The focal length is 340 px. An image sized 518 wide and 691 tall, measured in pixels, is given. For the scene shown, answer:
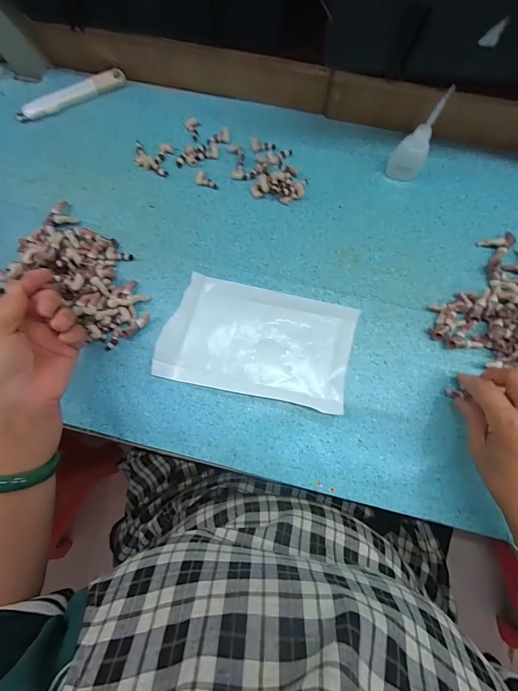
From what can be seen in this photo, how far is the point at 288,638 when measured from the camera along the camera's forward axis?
0.608 feet

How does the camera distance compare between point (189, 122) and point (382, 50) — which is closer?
point (382, 50)

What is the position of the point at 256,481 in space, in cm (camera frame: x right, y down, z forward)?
(-0.3, 16.4, 41.5)

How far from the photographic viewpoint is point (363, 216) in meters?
0.395

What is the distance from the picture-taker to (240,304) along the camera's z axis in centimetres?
38.3

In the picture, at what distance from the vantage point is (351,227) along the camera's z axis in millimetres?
393

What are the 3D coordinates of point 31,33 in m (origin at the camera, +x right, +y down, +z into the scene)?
(-0.256, -0.351, 0.388)

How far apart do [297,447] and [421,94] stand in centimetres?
38.8

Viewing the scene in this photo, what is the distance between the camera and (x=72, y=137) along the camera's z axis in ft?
1.379

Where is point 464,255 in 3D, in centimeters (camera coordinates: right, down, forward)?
(22.9, -10.0, 38.5)

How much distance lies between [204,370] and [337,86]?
34.3 centimetres

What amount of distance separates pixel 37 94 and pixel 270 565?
58.4 centimetres

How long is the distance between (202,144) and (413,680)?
19.46 inches

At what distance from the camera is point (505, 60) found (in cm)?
29.0

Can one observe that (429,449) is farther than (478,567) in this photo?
No

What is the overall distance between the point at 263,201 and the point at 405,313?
0.206 metres

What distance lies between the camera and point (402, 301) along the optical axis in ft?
1.243

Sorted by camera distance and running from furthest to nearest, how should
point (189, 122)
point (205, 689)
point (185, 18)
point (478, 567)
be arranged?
point (478, 567) > point (189, 122) > point (185, 18) > point (205, 689)

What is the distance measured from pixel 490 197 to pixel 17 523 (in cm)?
57.8

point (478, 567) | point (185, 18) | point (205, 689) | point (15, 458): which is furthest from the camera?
point (478, 567)

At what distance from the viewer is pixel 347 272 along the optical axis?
38.7cm

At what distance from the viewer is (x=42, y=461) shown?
0.290 metres

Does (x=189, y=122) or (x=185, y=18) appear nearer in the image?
(x=185, y=18)
